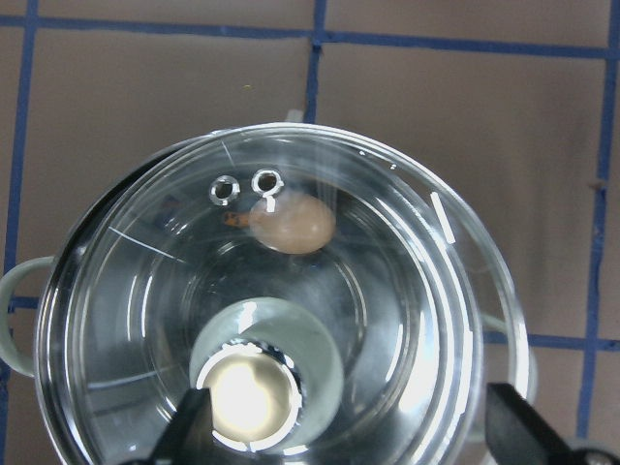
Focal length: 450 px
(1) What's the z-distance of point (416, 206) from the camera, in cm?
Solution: 24.7 cm
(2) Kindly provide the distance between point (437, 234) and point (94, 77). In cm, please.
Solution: 31.2 cm
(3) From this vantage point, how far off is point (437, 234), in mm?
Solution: 247 mm
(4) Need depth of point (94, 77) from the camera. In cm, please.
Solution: 37.5 cm
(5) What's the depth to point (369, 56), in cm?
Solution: 36.9 cm
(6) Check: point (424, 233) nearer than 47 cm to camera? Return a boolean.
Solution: true
